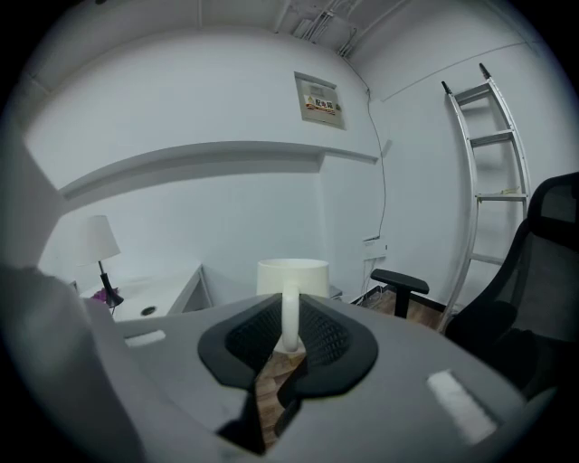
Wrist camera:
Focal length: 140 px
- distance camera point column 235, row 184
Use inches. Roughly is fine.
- About 32 in from the camera.
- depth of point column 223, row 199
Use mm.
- It's 790 mm away.
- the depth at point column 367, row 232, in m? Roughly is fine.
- Maybe 1.16 m.
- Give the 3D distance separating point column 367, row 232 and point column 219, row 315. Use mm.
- Best guess: 1319 mm.
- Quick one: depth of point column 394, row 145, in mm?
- 991 mm, roughly.
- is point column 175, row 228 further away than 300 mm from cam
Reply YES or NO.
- YES.
